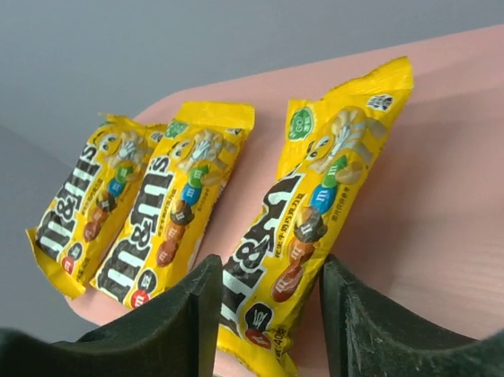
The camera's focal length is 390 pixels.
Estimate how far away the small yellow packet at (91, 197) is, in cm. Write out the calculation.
True size ~ 11.8 cm
Opposite edges: (46, 277), (135, 122)
Size in the image = sqrt((135 - 46)**2 + (277 - 122)**2) = 179 px
Distance = focal length * true size / size in the image = 390 * 11.8 / 179 = 25.7 cm
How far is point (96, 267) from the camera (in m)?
0.247
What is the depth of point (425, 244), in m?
0.145
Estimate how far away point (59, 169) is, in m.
0.771
